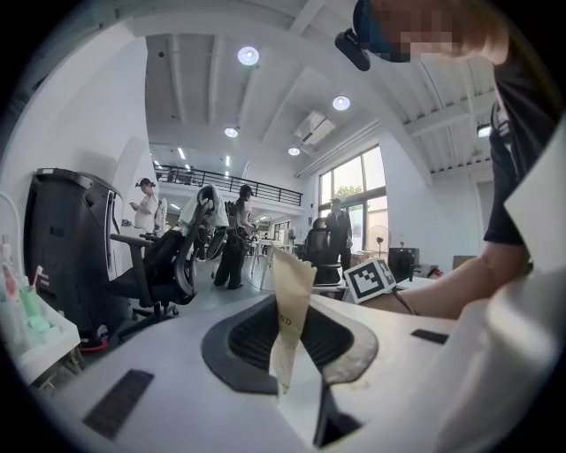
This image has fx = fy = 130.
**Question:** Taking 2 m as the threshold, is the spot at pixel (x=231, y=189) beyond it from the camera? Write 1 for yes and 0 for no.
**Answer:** 1

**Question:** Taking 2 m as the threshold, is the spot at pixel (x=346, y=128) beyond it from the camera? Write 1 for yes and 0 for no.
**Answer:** 1

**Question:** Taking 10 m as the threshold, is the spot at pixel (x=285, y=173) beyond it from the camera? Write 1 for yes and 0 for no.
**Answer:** 0

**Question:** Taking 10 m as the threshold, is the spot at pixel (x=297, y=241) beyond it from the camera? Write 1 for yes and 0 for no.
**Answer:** 0

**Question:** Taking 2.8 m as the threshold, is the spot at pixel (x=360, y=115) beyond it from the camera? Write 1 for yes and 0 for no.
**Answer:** 1

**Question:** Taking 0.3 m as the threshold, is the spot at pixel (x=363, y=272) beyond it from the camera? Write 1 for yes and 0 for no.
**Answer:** 0

